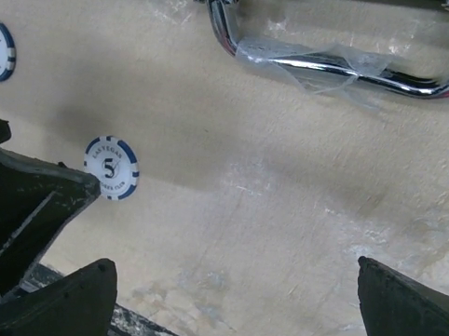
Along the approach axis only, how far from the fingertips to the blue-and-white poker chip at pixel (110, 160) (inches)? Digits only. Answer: 4.1
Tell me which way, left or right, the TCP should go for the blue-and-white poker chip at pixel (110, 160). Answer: left
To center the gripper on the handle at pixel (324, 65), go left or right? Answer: right
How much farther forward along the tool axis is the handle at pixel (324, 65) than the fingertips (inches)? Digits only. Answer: 3.1
